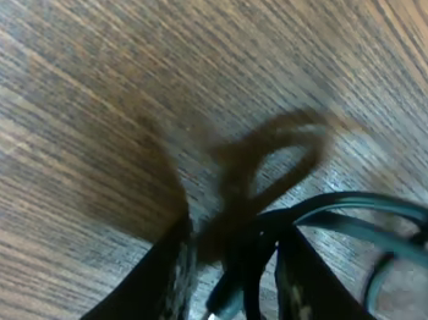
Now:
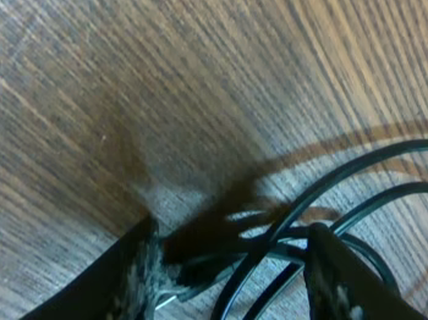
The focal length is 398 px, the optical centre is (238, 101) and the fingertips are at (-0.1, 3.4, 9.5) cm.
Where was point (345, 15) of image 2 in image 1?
out of view
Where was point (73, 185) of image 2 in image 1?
[166, 178]
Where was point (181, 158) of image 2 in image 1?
[261, 136]
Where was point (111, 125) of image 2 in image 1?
[193, 116]
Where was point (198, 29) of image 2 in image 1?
[264, 9]
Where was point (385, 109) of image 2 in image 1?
out of view
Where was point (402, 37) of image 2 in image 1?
out of view
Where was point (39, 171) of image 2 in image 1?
[135, 170]
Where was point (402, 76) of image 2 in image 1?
out of view
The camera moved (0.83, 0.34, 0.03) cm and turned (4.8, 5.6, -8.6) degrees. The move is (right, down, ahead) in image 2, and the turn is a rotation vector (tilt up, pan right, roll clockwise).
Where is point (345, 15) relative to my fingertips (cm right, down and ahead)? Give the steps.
Match in image 1: out of view, so can't triangulate
Depth ~ 9.8 cm
Right of the camera = (x - centre x) * depth / focal length = (345 - 238) * 9.8 / 398 = 2.6 cm
Down from the camera = (y - centre y) * depth / focal length = (15 - 101) * 9.8 / 398 = -2.1 cm
From the fingertips = (right, down, depth) - fingertips = (2.6, -2.1, 9.8) - (-0.1, 3.4, 9.5) = (2.7, -5.5, 0.3) cm
Between the fingers? no
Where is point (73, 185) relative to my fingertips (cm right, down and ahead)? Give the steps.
Match in image 1: (166, 178)
Lens distortion: small
With the camera's turn undone = (166, 178) rotated by (-4.8, -5.6, 8.6) degrees = (109, 200)
Disparity in x = 109 - 73 = 36 px
Pixels from centre = 109 - 238 = -129 px
Depth = (focal length * move right - pixels from centre * move ahead) / disparity = (398 * 0.83 - (-129) * 0.03) / 36 = (330.34 - (-3.87)) / 36 = 334.21 / 36 = 9.3 cm
Right of the camera = (x - centre x) * depth / focal length = (73 - 238) * 9.3 / 398 = -3.9 cm
Down from the camera = (y - centre y) * depth / focal length = (185 - 101) * 9.3 / 398 = 2.0 cm
From the fingertips = (right, down, depth) - fingertips = (-3.9, 2.0, 9.3) - (-0.1, 3.4, 9.5) = (-3.8, -1.4, -0.2) cm
Between the fingers? maybe
